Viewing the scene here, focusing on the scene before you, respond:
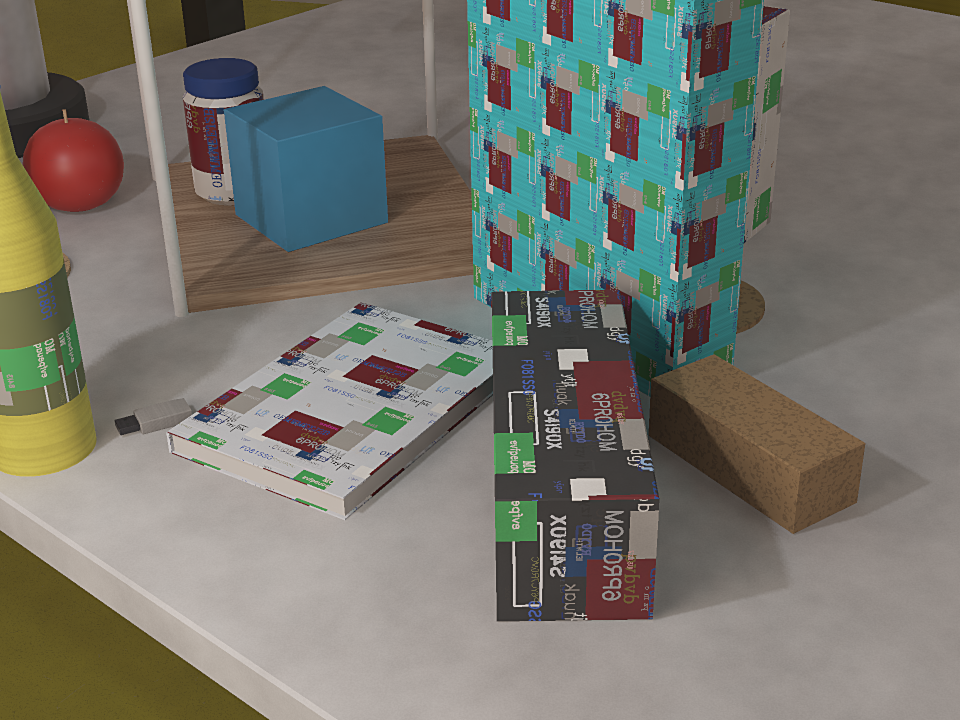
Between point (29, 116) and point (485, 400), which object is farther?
point (29, 116)

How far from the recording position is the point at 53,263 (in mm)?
741

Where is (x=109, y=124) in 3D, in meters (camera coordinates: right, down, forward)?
(-0.336, -0.214, 1.272)

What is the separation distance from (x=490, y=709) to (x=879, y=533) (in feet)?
0.777

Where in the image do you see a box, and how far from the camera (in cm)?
[570,461], 65.9 cm

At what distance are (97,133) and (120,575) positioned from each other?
1.566ft

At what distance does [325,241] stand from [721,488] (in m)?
0.386

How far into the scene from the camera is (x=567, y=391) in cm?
71.4

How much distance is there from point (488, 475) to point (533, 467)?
12.3 centimetres

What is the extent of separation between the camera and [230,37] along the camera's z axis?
1.497m

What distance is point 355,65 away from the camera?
140.7 centimetres

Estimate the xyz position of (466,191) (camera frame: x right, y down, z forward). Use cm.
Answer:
(-1.1, -13.1, 109.3)

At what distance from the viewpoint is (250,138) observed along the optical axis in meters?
0.995

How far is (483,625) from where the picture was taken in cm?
66.7

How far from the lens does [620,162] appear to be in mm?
796

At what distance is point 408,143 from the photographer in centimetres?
118.4

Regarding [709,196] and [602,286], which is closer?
[709,196]

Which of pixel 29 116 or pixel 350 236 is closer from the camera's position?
pixel 350 236
